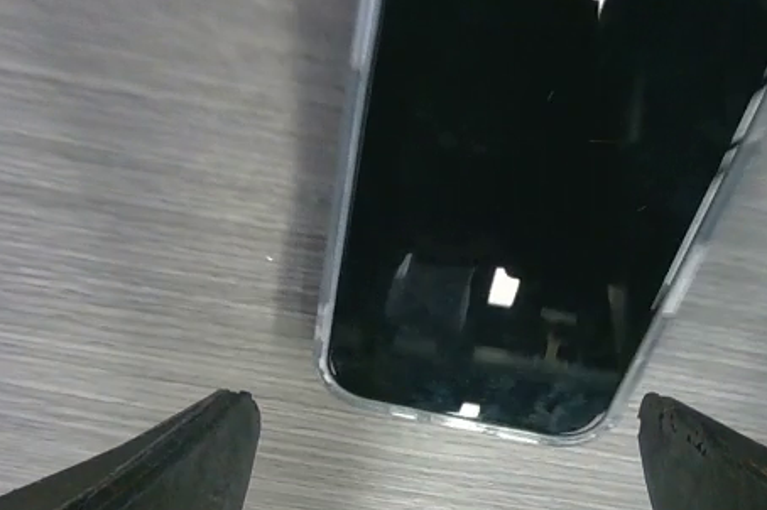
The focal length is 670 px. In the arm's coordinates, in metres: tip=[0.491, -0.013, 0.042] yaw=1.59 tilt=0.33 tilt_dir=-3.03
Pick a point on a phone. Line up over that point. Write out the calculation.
Phone: at (570, 75)
Where the gripper would land: (447, 375)
Gap right in the image: about 0.022 m
Gap up in the image: about 0.070 m
Image right, in the arm's axes = (cos(yaw), sin(yaw)) = (cos(1.59), sin(1.59)) = (-0.019, 1.000)
Image up, in the arm's axes = (-sin(yaw), cos(yaw)) = (-1.000, -0.019)
Move = gap right * image right + gap up * image up = 0.022 * (-0.019, 1.000) + 0.070 * (-1.000, -0.019) = (-0.070, 0.021) m
Target = tip + move = (0.491, -0.013) + (-0.070, 0.021) = (0.421, 0.008) m
Distance to move = sqrt((-0.070)^2 + 0.021^2) = 0.073 m
Lined up to begin with (within 0.02 m)? 0.073 >= 0.02, so no
